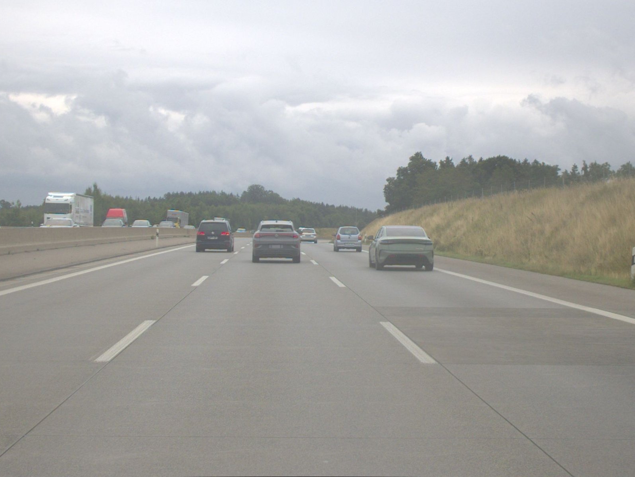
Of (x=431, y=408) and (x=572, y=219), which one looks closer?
(x=431, y=408)

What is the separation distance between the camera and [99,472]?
26.9 ft

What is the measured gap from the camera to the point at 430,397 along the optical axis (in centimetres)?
1190

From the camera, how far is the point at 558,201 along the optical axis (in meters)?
80.2

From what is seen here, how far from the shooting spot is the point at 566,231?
2549 inches

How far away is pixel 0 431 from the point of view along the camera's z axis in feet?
31.6

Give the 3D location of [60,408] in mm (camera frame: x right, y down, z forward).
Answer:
(-2066, 1354, 10918)

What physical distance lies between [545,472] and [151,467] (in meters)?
2.43

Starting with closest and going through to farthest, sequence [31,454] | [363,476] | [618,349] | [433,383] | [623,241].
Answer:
1. [363,476]
2. [31,454]
3. [433,383]
4. [618,349]
5. [623,241]

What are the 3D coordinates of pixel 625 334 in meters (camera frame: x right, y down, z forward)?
(4.29, 1.32, 19.04)

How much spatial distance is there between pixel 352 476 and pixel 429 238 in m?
34.4

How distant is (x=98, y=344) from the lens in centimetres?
1644

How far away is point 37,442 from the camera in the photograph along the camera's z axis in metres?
9.23

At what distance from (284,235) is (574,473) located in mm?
41148

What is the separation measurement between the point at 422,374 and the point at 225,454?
16.9 feet

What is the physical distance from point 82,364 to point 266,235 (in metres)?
35.7

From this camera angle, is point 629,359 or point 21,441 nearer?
point 21,441

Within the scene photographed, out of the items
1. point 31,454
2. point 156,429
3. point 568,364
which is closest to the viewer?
point 31,454

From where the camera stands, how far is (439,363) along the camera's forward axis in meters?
14.8

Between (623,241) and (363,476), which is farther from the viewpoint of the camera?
(623,241)

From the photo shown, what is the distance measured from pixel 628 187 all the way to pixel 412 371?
54063 mm

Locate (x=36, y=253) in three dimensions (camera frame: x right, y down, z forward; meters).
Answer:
(-9.66, 0.51, 46.54)

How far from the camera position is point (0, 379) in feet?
41.8
